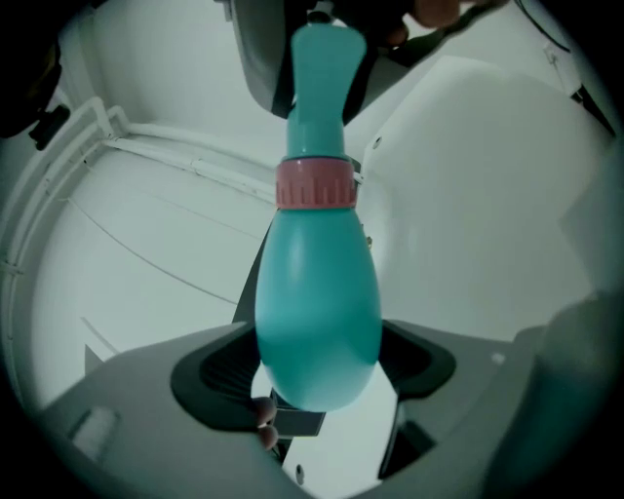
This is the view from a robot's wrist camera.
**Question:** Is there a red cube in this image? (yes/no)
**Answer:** No

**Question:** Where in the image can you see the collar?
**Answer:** (313, 183)

